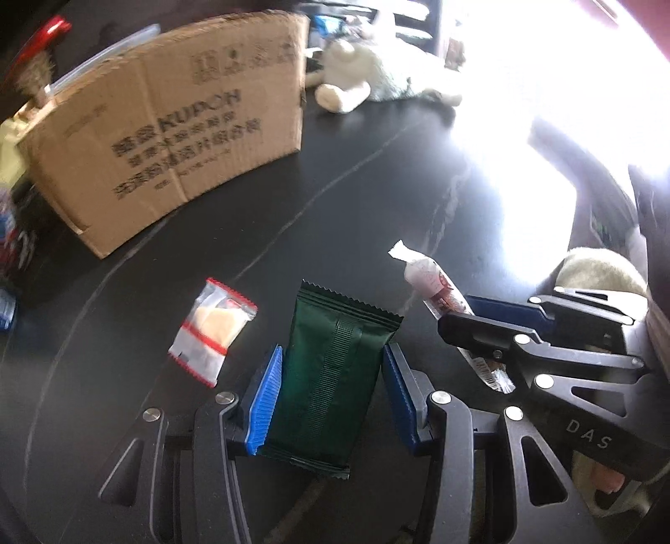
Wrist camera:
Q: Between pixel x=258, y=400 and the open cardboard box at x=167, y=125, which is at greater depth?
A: The open cardboard box at x=167, y=125
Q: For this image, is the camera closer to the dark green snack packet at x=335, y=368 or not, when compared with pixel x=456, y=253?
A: Yes
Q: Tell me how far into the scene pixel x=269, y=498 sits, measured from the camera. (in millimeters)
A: 115 millimeters
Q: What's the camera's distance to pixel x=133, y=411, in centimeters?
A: 12.5 centimeters
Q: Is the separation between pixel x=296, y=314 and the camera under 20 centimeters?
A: Yes
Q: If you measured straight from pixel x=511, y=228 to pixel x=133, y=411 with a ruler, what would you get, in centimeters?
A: 39.4 centimeters
